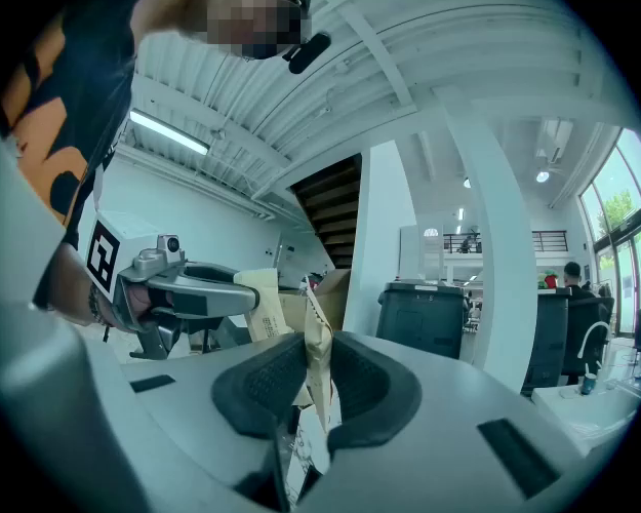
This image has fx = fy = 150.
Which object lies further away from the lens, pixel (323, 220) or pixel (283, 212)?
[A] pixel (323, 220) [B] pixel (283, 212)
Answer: B
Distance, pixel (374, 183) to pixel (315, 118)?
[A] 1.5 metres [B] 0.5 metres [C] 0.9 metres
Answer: C
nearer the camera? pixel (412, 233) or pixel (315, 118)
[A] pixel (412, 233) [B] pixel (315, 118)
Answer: B
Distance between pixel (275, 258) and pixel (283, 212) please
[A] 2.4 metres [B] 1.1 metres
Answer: B
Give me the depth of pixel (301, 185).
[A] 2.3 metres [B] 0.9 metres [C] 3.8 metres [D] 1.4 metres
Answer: A
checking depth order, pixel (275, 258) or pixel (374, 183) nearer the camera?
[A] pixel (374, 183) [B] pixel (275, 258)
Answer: A
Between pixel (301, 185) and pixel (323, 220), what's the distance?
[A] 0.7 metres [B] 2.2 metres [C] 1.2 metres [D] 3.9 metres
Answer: A
